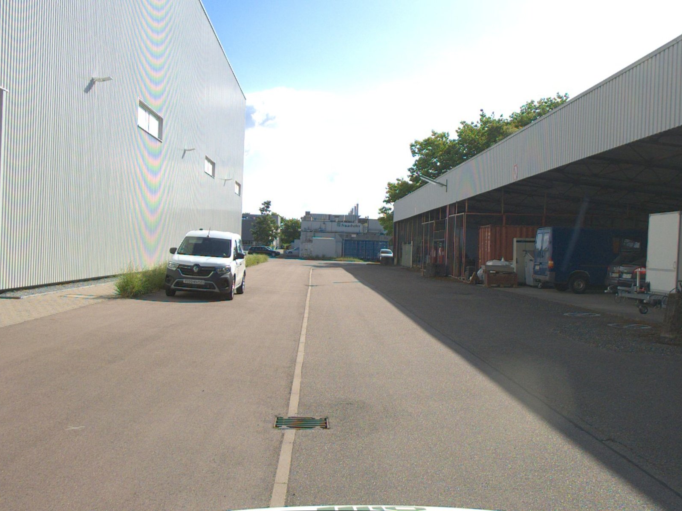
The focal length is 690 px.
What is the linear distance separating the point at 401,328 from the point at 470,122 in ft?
227

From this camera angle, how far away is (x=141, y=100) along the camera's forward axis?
26.8 meters

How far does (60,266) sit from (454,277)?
21444 millimetres

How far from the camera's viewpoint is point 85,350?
367 inches

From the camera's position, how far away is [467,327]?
13501 millimetres

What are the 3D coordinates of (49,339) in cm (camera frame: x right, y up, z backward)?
(-427, -117, -1006)

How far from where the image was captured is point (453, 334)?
1254cm

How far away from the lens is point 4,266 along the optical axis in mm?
15443

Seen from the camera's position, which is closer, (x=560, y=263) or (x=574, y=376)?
(x=574, y=376)

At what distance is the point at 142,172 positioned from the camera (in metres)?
27.2

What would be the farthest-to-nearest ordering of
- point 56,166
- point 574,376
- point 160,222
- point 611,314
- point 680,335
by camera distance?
point 160,222 > point 56,166 > point 611,314 > point 680,335 > point 574,376

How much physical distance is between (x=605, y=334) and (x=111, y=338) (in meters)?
8.41

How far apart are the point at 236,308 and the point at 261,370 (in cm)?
764

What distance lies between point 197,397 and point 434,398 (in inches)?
97.0

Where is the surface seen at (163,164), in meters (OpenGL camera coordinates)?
(-8.03, 3.93, -31.05)

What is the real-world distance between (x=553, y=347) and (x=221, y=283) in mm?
9652

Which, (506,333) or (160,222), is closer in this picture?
(506,333)

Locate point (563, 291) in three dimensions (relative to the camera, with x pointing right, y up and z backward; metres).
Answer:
(8.03, -1.25, -24.94)

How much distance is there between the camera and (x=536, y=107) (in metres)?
73.7

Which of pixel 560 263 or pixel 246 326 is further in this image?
pixel 560 263

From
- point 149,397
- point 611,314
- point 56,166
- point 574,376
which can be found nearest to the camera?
point 149,397

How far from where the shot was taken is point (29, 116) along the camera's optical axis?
16521 mm

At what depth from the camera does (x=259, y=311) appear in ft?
53.3
